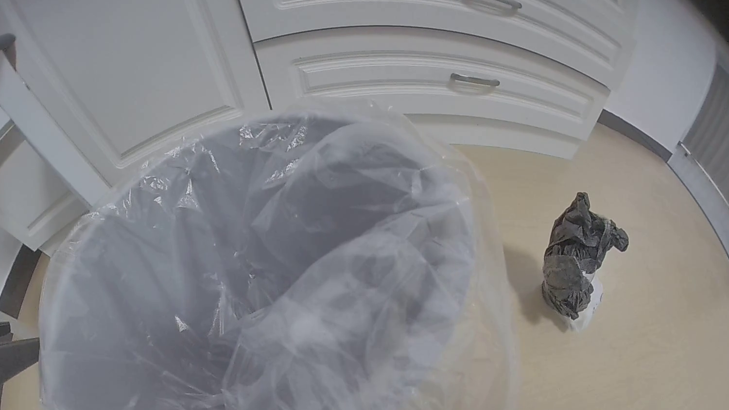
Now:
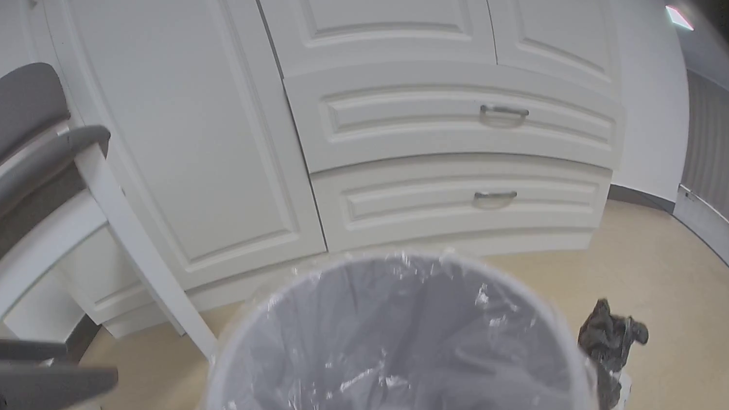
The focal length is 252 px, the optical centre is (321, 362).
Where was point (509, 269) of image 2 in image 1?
[483, 161]
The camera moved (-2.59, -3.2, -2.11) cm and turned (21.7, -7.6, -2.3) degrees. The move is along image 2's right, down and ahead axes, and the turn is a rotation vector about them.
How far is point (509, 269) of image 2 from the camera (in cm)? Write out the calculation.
In image 1: (483, 161)
Lens distortion: too large to triangulate
Depth by eye ~ 50.9 cm
